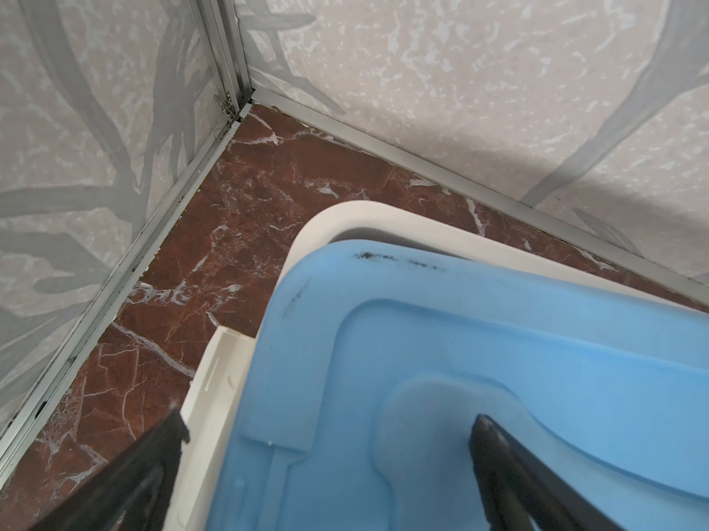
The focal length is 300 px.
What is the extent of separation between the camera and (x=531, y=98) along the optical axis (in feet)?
0.925

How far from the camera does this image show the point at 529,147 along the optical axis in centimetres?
32.3

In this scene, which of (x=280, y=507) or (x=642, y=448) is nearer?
(x=280, y=507)

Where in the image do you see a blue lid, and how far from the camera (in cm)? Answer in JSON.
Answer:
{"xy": [500, 344], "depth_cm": 11.4}

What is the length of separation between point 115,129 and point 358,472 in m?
0.333

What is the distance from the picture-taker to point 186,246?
292mm

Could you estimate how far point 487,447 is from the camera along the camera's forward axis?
0.089m

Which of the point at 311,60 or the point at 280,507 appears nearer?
the point at 280,507

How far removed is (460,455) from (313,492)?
1.90 inches

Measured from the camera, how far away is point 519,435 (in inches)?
4.22

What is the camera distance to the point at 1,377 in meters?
0.243

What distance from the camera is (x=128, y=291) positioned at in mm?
272

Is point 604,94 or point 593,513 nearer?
point 593,513

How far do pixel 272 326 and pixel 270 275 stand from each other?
0.208 meters

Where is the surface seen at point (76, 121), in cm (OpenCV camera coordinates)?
(-23.0, -11.2, 22.4)

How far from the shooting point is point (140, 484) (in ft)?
0.232

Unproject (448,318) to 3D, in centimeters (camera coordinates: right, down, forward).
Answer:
(3.3, 1.8, 11.1)

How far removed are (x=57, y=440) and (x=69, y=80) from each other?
0.907 ft
